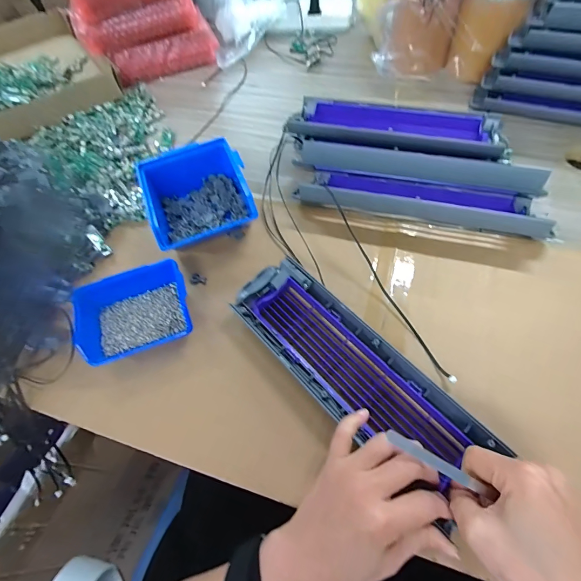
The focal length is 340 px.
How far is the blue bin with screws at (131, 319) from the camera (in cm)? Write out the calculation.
Edge pixels: (72, 332), (186, 292)
Actual size: about 12.7 cm
Apparent size = sqrt((186 - 72)^2 + (332 - 292)^2) = 121 px
Distance = focal length * actual size / apparent size = 340 * 12.7 / 121 = 35.7 cm
